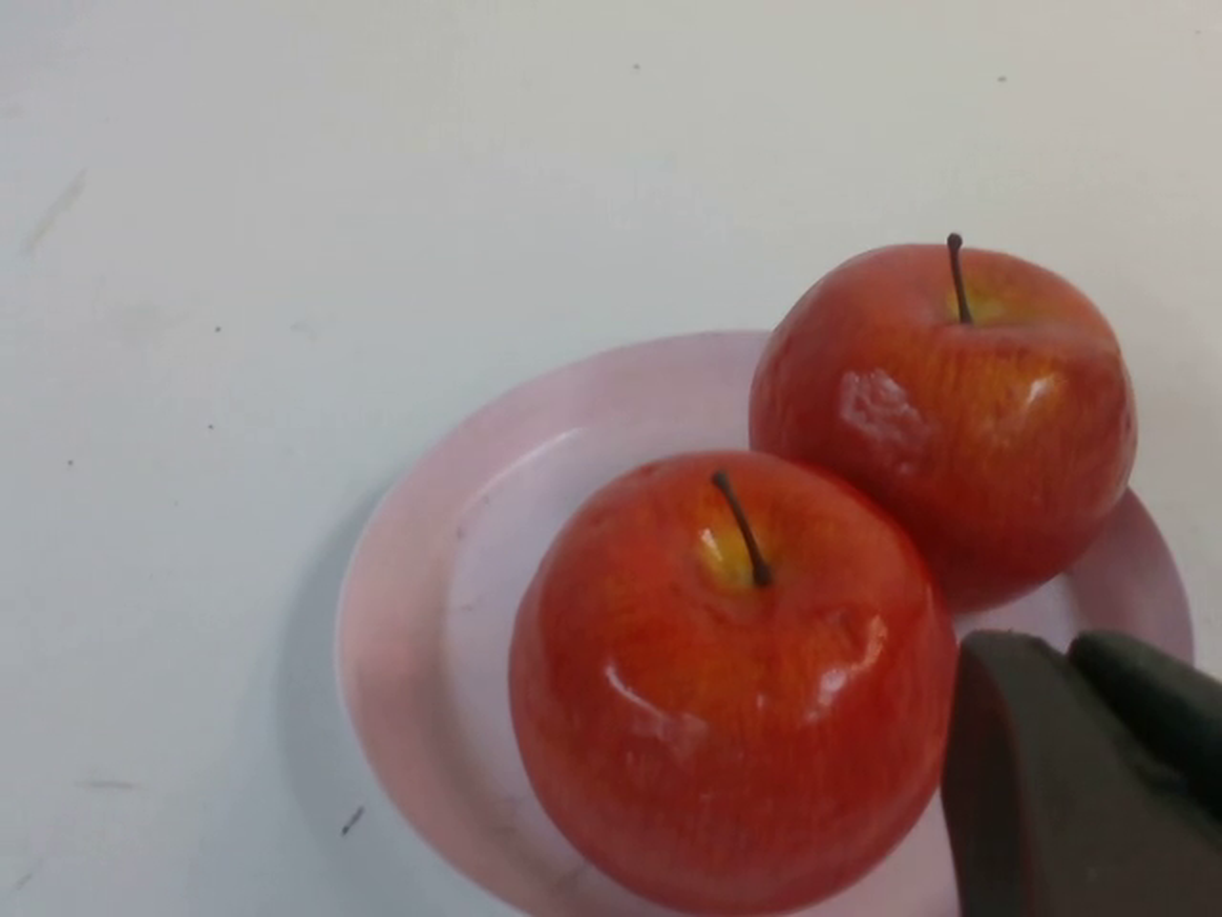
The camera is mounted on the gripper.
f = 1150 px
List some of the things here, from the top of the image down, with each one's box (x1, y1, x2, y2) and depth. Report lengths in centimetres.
- red apple: [750, 237, 1136, 611], 22.0 cm
- pink plate: [336, 332, 1191, 917], 29.8 cm
- red apple: [510, 451, 957, 915], 17.9 cm

